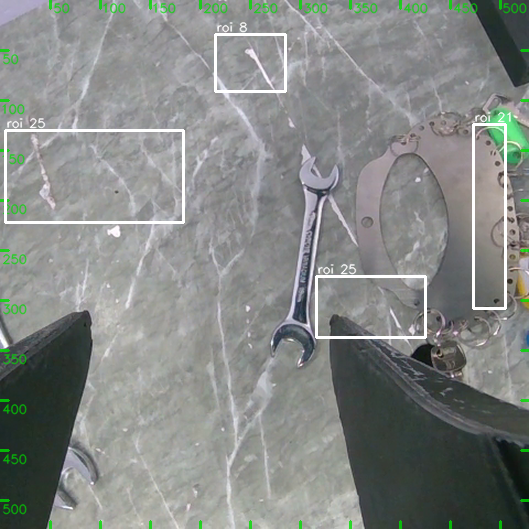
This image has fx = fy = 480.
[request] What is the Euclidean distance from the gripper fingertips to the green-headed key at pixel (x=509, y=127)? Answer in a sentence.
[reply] The distance separating the green-headed key at pixel (x=509, y=127) from the fingertips is 13.9 inches.
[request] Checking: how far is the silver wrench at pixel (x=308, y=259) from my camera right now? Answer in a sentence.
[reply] In camera coordinates, the silver wrench at pixel (x=308, y=259) has a depth of 15.1 inches.
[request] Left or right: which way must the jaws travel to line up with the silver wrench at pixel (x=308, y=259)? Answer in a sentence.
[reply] From the hand's current position, the silver wrench at pixel (x=308, y=259) is to the right.
